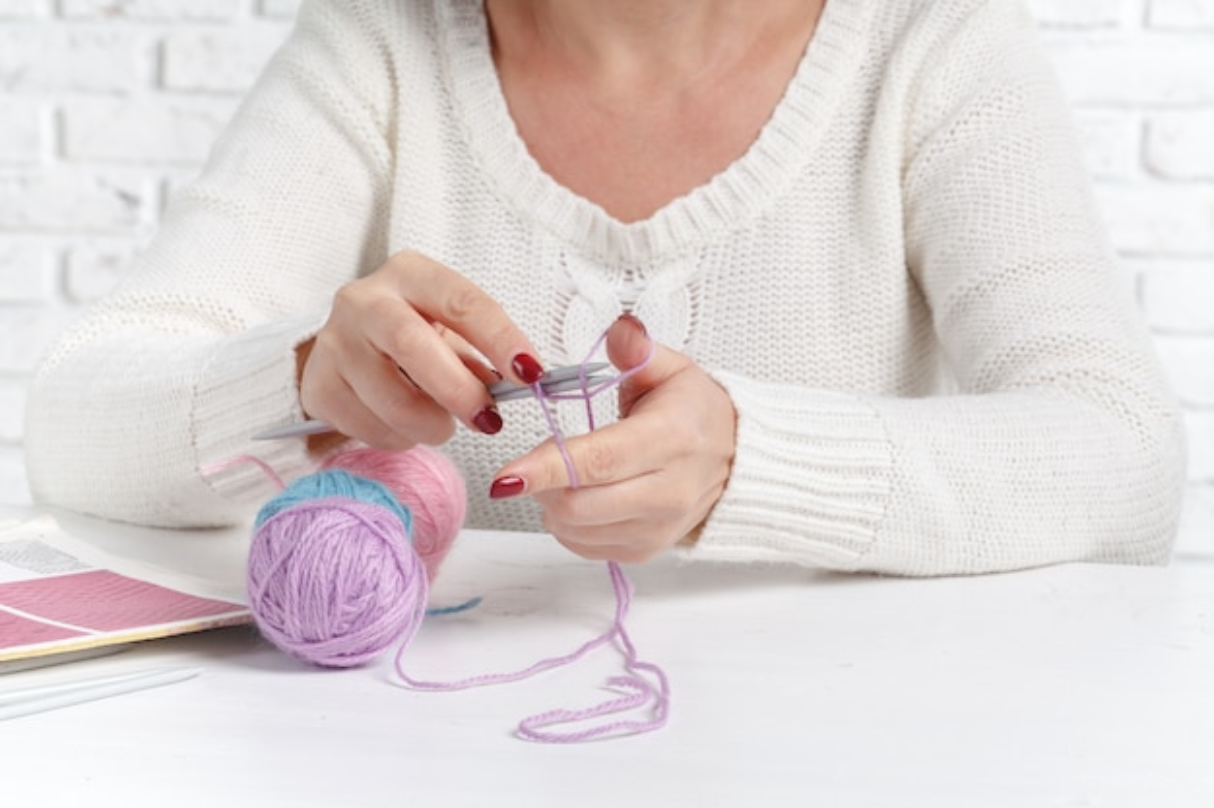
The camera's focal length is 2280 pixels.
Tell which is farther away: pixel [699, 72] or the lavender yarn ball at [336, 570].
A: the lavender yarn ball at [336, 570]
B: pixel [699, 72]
B: pixel [699, 72]
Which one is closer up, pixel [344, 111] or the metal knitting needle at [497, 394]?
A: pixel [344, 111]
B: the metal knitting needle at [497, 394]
B: the metal knitting needle at [497, 394]
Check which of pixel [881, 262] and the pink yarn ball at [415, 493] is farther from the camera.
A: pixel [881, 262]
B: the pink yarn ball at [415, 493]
A: pixel [881, 262]
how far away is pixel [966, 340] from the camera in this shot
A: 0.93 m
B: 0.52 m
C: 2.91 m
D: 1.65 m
D: 1.65 m
